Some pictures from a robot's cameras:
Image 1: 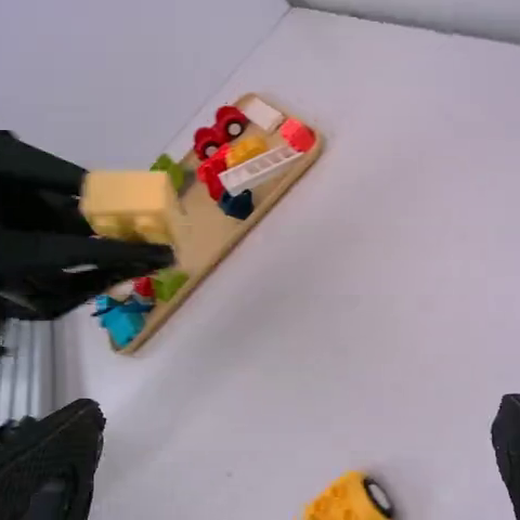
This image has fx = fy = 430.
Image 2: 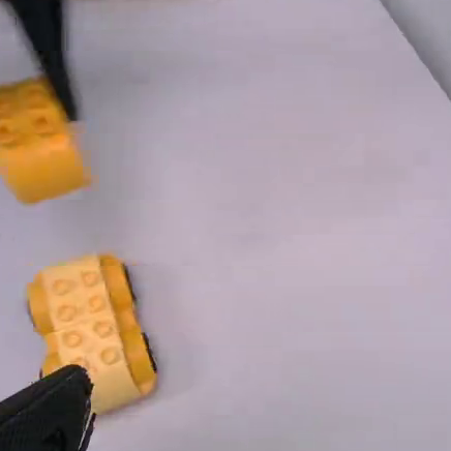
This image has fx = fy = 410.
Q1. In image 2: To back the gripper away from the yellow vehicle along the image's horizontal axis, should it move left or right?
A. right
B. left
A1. A

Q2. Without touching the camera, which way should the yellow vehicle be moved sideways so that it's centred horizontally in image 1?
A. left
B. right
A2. A

